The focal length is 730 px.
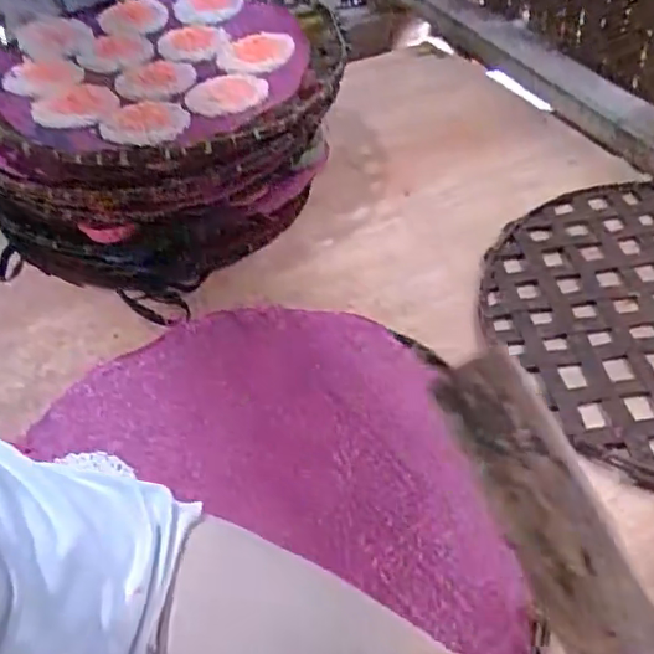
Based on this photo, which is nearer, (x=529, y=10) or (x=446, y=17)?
(x=529, y=10)

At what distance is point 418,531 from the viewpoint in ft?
1.699

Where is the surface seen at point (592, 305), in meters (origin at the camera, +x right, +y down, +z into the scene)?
(0.244, -0.020, 0.681)

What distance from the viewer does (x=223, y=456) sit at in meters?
0.573

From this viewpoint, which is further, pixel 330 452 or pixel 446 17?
pixel 446 17

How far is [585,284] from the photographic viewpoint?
70.1 centimetres

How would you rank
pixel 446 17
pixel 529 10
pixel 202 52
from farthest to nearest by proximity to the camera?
pixel 446 17 → pixel 529 10 → pixel 202 52

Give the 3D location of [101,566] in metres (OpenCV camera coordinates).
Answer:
(-0.099, 0.104, 0.321)

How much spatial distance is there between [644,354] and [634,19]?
612 millimetres

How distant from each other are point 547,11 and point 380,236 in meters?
0.621

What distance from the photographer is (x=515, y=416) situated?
0.195 meters

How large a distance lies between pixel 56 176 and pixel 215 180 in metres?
0.149

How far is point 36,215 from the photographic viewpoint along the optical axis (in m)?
0.694

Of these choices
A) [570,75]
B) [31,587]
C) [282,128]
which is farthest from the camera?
[570,75]

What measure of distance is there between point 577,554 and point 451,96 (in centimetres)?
91.5

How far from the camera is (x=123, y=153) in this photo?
62.6 centimetres

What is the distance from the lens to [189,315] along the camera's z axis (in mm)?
676

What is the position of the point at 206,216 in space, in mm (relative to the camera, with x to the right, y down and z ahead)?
(-109, -100, 664)

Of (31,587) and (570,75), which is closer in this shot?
(31,587)

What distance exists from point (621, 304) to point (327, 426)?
11.98 inches

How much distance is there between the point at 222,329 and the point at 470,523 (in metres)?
0.266

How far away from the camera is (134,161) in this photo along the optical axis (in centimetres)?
62.7

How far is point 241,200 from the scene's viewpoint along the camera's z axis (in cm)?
68.1
